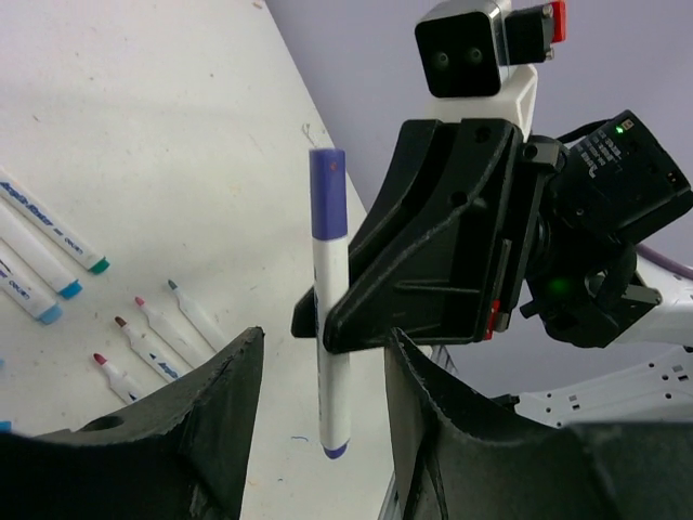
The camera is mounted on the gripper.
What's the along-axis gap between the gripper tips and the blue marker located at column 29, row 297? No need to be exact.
approx. 6 centimetres
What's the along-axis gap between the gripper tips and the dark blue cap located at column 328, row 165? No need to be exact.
approx. 3 centimetres
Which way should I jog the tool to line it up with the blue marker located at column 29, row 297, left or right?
left
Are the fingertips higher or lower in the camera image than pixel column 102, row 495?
higher
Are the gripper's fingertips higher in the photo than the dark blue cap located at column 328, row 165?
no
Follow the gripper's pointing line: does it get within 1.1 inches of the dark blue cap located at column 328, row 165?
no
